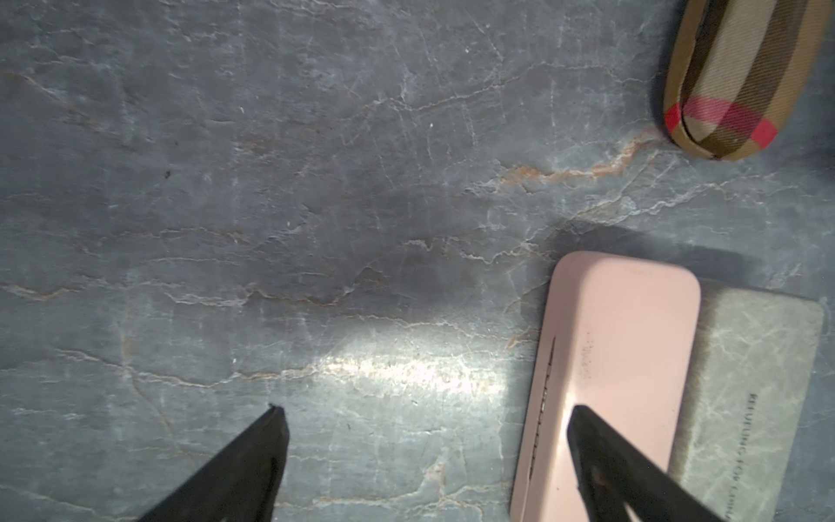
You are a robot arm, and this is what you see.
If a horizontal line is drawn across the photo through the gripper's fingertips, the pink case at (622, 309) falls above it.
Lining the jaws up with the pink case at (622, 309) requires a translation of 9.5 cm right and 0.5 cm up.
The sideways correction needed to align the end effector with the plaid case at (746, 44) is 14.7 cm right.
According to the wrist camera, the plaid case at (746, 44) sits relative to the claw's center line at 10.9 cm up.
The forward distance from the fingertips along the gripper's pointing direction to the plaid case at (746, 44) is 9.5 cm.
